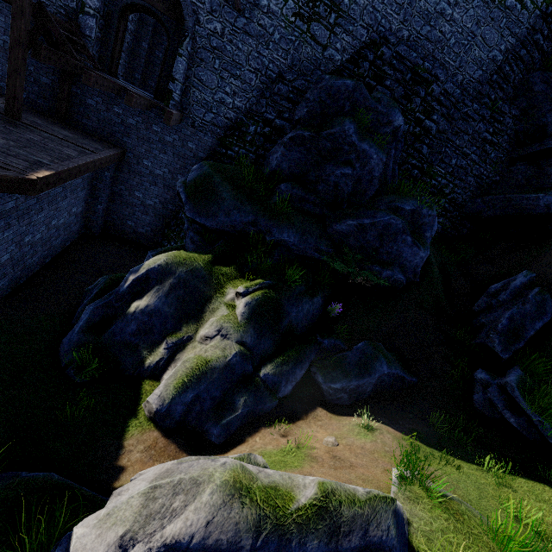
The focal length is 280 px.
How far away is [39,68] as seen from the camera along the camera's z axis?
1015cm

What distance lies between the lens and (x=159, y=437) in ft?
19.7

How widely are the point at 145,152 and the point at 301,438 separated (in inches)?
491

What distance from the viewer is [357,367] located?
8305 mm

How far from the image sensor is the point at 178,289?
7414 millimetres

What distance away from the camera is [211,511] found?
2.78 metres

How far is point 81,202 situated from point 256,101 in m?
8.36

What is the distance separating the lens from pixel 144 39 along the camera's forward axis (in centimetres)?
1449

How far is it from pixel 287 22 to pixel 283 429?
570 inches

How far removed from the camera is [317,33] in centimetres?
1123

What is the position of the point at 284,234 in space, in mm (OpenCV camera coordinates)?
(275, -1403, 9258)

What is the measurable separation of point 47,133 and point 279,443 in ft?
38.1

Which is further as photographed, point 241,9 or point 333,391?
point 241,9

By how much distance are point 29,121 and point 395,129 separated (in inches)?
517

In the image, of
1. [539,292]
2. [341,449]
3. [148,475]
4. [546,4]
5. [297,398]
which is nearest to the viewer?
[148,475]

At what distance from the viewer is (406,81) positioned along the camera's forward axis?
40.4 ft

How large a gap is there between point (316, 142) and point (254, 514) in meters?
10.4

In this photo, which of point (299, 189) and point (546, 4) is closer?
point (299, 189)

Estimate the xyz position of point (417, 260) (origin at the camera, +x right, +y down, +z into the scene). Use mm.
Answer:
(5578, -593, 10852)

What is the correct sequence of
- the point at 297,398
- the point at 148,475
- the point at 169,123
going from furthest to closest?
the point at 169,123 > the point at 297,398 > the point at 148,475

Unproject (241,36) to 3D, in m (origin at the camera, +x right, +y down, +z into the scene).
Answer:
(-1.34, -9.41, 10.85)

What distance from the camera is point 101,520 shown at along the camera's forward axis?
9.55ft

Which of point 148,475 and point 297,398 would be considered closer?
point 148,475
